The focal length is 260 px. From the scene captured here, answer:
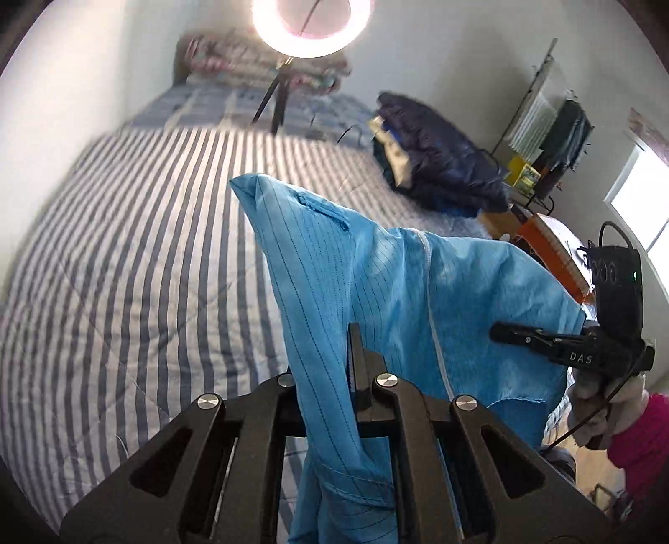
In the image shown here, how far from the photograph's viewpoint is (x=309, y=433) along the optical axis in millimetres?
66

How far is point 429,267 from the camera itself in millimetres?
204

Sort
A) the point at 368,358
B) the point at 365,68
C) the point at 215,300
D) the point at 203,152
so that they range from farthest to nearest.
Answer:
1. the point at 365,68
2. the point at 203,152
3. the point at 215,300
4. the point at 368,358

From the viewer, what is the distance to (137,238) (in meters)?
0.26

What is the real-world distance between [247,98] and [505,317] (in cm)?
105.2

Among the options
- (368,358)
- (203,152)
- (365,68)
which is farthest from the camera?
(365,68)

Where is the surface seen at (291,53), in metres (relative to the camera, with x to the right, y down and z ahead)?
(-0.111, -0.526, 0.476)

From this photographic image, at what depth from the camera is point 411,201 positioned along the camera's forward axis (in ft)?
1.89

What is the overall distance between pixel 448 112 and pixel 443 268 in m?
2.23

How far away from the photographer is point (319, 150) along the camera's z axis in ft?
1.97

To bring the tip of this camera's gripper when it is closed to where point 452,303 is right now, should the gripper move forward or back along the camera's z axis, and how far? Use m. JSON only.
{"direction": "forward", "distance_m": 0.072}

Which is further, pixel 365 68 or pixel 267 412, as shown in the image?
pixel 365 68

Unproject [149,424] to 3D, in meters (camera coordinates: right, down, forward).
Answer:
(-0.162, 0.138, 0.148)

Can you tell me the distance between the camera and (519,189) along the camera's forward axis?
200.4 cm

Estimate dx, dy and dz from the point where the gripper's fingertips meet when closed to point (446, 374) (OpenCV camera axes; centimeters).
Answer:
(8.5, 4.9, 4.4)

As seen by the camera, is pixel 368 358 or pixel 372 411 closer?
pixel 372 411

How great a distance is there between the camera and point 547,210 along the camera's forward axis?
237.3 cm

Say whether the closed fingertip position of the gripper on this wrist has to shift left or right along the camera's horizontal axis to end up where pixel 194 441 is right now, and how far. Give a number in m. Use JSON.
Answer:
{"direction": "left", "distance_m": 0.037}

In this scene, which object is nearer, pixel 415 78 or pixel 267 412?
pixel 267 412

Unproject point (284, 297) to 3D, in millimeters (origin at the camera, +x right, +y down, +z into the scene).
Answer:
(-19, 12, 92)

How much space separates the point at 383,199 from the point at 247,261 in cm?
33.8

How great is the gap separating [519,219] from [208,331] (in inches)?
86.19

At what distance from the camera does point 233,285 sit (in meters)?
0.27

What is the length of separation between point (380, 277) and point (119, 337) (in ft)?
0.83

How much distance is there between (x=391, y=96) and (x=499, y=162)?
204.4cm

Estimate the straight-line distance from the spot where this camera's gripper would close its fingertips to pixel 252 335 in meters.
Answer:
0.14

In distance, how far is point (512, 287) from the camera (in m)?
0.20
